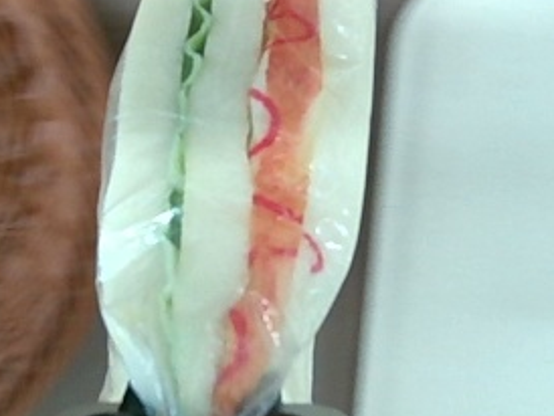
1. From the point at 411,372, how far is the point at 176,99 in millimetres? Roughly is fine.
Close to 268 millimeters.
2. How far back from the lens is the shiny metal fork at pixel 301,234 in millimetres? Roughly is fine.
I don't see any shiny metal fork in this image.
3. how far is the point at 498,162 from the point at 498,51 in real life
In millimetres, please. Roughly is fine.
Around 49 millimeters.
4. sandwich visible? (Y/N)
Y.
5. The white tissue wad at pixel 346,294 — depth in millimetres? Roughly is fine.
No white tissue wad in view, so I can't say.
